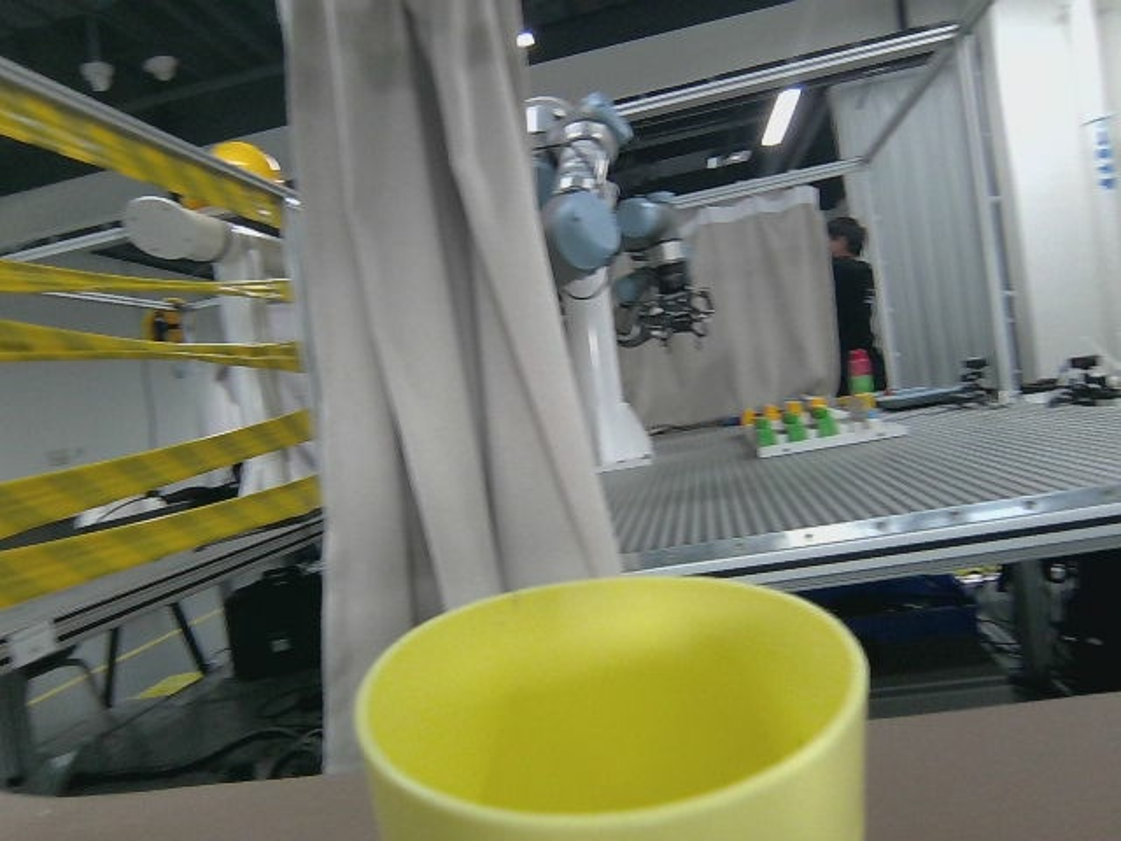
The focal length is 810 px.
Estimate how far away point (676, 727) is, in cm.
12.9
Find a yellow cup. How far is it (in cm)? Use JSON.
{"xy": [608, 708], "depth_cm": 13.1}
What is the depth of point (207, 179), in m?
2.031
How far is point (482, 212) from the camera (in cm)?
94.1
